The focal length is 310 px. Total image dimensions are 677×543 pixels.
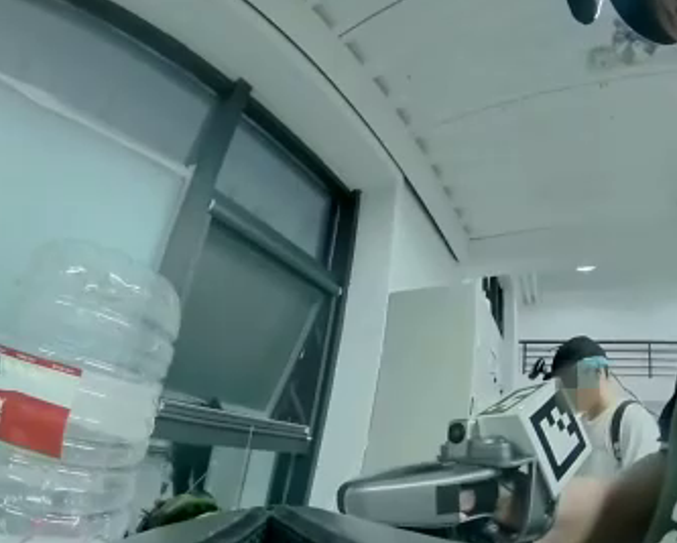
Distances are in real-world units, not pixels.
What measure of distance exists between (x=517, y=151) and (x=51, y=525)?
8.031ft

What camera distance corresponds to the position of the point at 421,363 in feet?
4.24

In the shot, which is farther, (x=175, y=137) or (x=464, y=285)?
(x=464, y=285)

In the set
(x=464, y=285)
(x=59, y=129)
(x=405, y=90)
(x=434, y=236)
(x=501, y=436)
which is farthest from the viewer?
(x=434, y=236)

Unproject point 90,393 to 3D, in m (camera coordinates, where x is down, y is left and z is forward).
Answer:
(0.116, 0.258, 0.235)

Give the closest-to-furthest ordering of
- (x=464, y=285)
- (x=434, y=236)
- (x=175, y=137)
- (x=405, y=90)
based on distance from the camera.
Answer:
(x=175, y=137) → (x=464, y=285) → (x=405, y=90) → (x=434, y=236)

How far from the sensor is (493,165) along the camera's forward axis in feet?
6.67

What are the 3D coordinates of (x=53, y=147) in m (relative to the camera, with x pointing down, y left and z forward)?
(-0.487, 0.881, 0.761)

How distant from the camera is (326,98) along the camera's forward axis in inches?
58.48

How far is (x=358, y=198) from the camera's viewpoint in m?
2.03

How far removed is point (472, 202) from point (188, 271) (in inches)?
82.86

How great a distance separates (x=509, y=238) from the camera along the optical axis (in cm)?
258.9

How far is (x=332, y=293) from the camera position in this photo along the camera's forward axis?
1.66 meters

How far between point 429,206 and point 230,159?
135.9 cm

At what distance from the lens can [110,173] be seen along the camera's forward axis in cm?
91.3

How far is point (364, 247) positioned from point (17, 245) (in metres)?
1.59

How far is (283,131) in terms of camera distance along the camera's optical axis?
5.375 feet

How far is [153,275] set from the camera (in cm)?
35.0

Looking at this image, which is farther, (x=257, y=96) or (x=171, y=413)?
(x=257, y=96)

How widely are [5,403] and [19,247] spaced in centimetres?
77.8

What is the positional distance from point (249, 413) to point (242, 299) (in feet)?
1.89

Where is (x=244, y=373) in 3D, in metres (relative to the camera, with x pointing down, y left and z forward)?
(0.468, 0.431, 1.335)

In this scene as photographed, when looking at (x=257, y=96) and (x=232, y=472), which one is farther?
(x=257, y=96)
